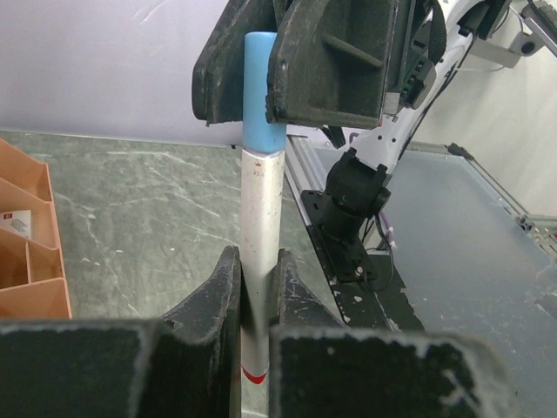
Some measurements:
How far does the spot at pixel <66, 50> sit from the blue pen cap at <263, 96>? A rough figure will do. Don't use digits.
sixty-four centimetres
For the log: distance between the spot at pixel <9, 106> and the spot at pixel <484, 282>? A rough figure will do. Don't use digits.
eighty-six centimetres
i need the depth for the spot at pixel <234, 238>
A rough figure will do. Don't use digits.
fifty-six centimetres
